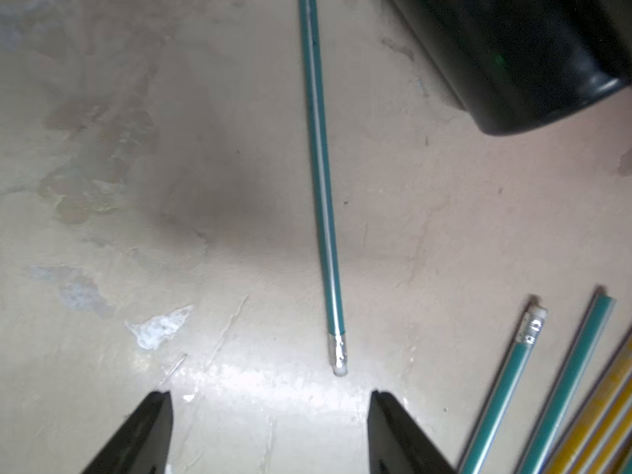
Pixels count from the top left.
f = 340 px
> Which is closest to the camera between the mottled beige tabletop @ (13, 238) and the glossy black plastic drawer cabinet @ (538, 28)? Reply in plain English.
It looks like the glossy black plastic drawer cabinet is nearer.
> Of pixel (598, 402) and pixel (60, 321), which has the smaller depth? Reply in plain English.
Pixel (60, 321), I think.
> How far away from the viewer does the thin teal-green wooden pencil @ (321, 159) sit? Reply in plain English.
The camera is 152 mm from the thin teal-green wooden pencil @ (321, 159).
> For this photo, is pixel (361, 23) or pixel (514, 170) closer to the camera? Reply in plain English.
Closer: pixel (361, 23)
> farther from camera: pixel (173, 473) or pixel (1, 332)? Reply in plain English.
My answer is pixel (173, 473).
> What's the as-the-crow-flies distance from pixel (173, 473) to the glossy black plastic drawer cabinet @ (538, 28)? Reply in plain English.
217 mm or so.
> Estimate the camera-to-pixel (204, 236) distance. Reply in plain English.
Around 148 mm.
